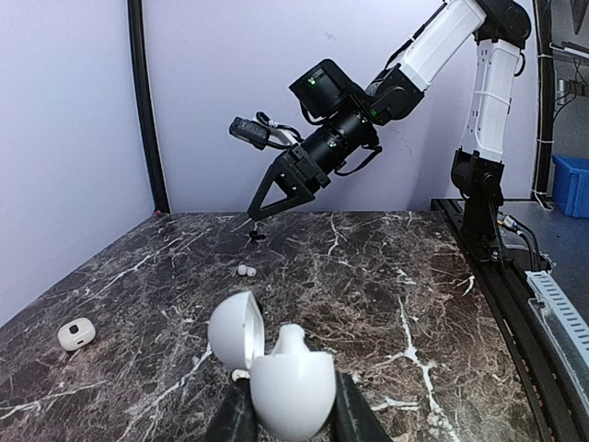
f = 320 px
**Question:** What's the camera's distance to the spot at pixel (129, 416) in m?
**Answer:** 0.234

**Question:** How far does the camera sit from the spot at pixel (539, 236) in m?
**Answer:** 0.460

**Question:** Distance of the spot at pixel (539, 236) relative to the spot at pixel (341, 358) in m?
**Answer:** 0.461

**Question:** Is the spot at pixel (407, 414) less than 0.09 meters out from the lens? Write 1 for yes and 0 for no.
**Answer:** 0

**Question:** Which is closer: the spot at pixel (189, 139), the spot at pixel (341, 358)?
**Answer:** spot at pixel (341, 358)

